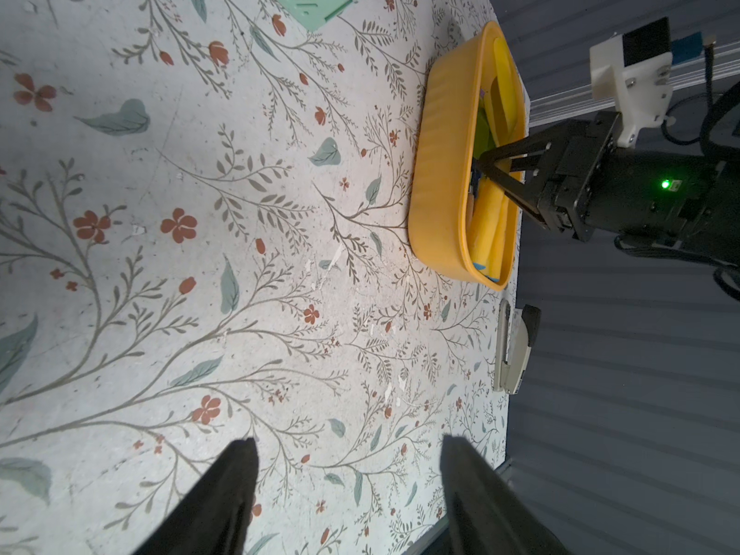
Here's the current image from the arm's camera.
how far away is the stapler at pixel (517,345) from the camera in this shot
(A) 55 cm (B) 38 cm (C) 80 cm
A
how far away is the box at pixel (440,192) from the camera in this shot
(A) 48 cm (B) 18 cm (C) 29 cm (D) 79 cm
C
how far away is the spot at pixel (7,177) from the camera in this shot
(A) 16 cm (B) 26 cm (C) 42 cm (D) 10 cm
D
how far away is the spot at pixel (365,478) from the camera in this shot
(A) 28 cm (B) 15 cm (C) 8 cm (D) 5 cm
A
